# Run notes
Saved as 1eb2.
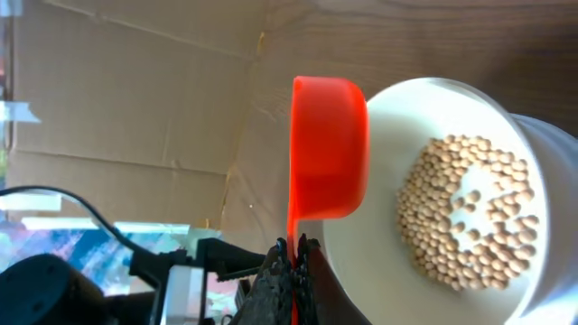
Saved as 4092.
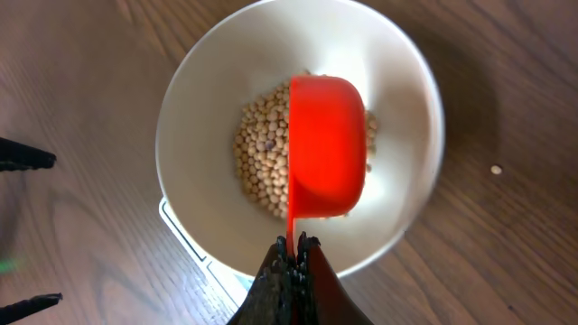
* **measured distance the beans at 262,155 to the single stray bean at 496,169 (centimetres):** 17.9
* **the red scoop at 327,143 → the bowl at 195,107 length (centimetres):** 13.6
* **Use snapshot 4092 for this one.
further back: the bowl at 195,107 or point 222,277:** point 222,277
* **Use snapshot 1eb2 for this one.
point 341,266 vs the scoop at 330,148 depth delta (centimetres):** 14.6
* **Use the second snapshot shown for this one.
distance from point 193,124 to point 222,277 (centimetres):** 14.7
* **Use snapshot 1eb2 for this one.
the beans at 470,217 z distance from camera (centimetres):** 20.7
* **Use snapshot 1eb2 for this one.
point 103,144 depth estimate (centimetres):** 84.1
